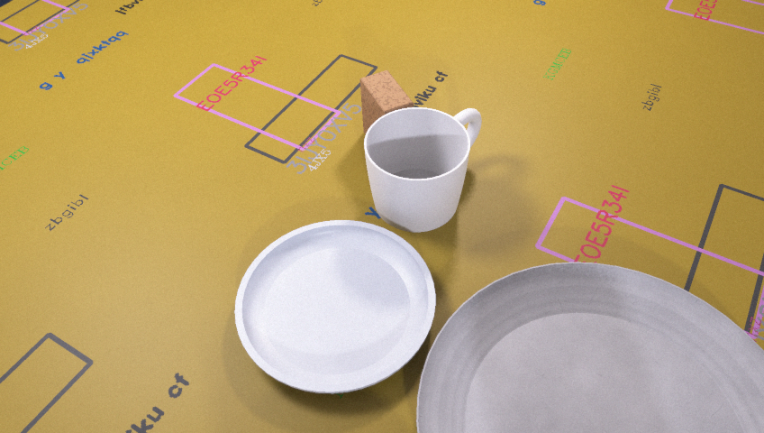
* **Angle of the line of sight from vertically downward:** 40°
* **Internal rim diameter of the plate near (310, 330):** 12.2 centimeters
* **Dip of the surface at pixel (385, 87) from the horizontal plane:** 0°
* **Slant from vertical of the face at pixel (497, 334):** 65°
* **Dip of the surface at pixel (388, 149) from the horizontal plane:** 85°
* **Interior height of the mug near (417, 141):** 5.9 centimeters
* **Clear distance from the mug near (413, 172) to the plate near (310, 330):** 1.3 centimeters
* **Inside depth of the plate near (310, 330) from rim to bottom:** 1.2 centimeters
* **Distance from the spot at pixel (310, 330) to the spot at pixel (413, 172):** 15.9 centimeters
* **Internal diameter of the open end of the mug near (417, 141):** 7.1 centimeters
